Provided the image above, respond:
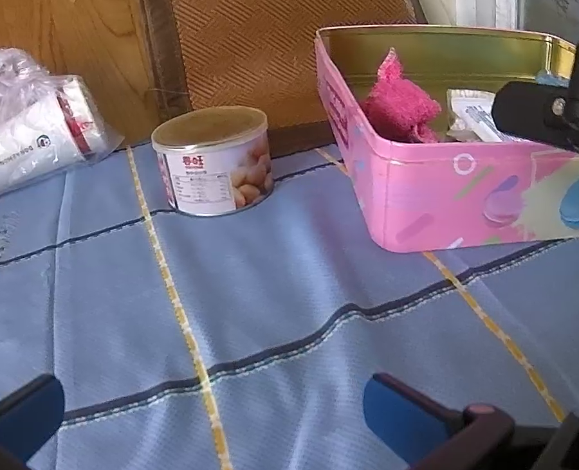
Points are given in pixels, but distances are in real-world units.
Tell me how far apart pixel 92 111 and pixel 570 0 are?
0.636 meters

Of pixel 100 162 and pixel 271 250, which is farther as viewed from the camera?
pixel 100 162

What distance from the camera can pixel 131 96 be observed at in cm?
51.9

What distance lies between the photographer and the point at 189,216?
338 mm

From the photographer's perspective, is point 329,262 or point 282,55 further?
point 282,55

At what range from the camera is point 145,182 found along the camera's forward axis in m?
0.396

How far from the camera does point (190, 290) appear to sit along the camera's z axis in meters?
0.270

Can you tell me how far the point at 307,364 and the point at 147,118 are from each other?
0.402 m

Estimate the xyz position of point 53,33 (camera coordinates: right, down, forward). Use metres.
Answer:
(-0.255, -0.232, 0.456)

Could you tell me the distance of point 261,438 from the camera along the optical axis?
189mm

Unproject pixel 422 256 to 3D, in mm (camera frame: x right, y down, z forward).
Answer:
(81, 12, 281)

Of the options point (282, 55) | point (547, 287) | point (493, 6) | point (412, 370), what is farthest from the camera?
point (493, 6)

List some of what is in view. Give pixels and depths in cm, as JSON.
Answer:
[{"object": "round can", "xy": [212, 170], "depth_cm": 31.7}, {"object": "pink tin box", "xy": [453, 205], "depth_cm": 26.6}]

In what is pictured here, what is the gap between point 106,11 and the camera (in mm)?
472

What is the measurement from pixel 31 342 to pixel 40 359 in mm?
19

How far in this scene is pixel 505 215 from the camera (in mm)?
271

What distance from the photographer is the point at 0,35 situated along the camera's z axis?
426 millimetres

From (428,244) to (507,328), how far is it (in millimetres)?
73
